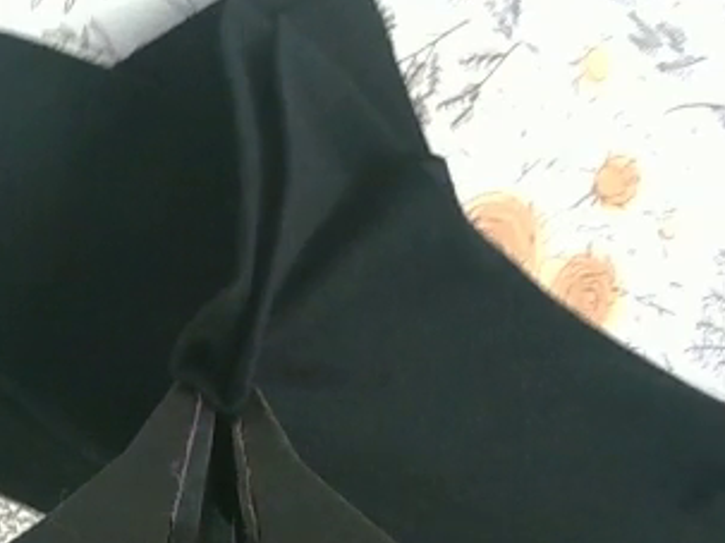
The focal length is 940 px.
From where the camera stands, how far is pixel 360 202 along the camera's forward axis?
0.852ft

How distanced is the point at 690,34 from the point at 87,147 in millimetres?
212

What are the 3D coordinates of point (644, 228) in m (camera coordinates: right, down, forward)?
(0.093, -0.014, 0.329)

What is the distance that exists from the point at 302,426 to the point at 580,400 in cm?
10.0

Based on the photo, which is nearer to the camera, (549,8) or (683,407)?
(549,8)

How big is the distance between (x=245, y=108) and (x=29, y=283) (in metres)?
0.07

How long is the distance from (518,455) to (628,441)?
44mm

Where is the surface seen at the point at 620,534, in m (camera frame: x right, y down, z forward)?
(0.090, 0.093, 0.345)

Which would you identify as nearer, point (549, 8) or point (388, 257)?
point (388, 257)

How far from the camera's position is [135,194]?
22.5cm

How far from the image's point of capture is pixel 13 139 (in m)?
0.21

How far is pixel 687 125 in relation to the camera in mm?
336

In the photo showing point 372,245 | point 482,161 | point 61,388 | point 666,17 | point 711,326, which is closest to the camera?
point 61,388

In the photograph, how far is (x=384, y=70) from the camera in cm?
26.3

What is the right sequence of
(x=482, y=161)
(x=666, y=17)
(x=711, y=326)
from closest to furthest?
(x=482, y=161)
(x=666, y=17)
(x=711, y=326)

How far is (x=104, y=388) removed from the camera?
0.23m

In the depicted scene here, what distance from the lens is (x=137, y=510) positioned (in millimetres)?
91

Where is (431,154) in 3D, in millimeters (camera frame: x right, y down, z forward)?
(19, -34, 276)

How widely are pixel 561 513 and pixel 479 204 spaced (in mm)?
115

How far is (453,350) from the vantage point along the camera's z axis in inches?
11.55

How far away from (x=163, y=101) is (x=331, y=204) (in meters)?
0.05

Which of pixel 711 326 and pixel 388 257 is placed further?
pixel 711 326

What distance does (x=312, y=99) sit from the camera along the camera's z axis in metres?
0.25
